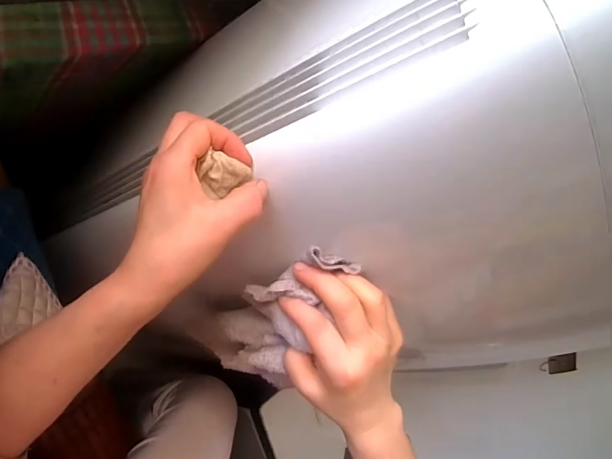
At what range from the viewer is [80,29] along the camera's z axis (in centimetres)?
41.4

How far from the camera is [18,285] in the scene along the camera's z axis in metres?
0.399

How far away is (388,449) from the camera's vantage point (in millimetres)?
351

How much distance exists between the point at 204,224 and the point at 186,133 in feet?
0.211

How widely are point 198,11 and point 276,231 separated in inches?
15.84

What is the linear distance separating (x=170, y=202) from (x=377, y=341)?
0.190 m

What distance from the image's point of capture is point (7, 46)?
13.38 inches

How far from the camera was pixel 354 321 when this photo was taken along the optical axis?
0.324m

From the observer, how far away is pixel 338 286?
0.327m

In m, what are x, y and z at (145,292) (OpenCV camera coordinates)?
(-0.099, 0.041, 0.258)

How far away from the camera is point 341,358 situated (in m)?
0.318

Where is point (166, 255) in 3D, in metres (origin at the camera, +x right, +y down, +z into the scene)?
(-0.085, 0.017, 0.259)

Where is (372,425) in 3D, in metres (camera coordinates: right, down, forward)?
(0.066, 0.166, 0.345)

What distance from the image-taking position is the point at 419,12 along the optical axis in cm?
25.2

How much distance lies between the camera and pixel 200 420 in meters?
0.549
